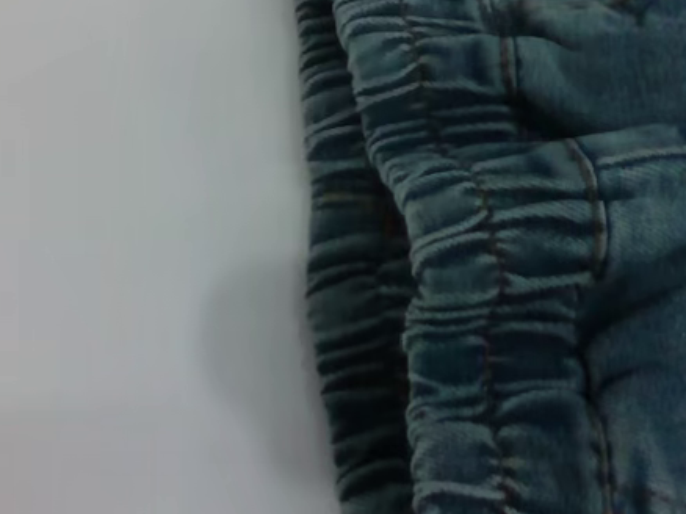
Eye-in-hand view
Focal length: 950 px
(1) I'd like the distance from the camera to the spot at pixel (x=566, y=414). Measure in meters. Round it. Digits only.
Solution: 0.22
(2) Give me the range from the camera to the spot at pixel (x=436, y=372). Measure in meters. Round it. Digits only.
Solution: 0.22
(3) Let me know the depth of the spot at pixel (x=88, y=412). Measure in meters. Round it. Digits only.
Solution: 0.25
